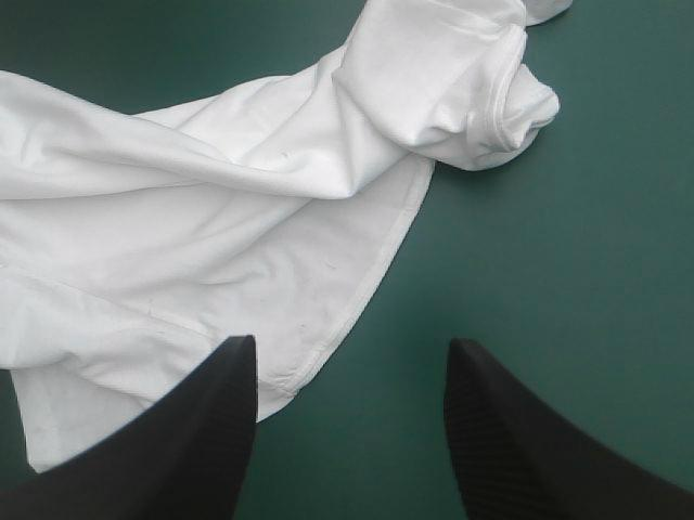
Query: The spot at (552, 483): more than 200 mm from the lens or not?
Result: no
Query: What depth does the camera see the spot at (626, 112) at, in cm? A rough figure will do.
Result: The depth is 34 cm.
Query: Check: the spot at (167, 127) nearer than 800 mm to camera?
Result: yes
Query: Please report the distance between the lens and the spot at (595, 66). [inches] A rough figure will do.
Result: 14 in from the camera.
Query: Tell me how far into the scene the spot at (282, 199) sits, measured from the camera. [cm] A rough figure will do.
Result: Around 36 cm.
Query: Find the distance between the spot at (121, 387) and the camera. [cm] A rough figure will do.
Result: It's about 35 cm away.
